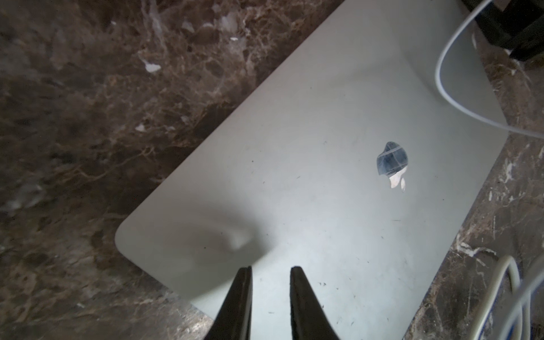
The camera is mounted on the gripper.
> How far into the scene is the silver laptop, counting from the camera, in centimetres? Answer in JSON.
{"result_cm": 13.1}
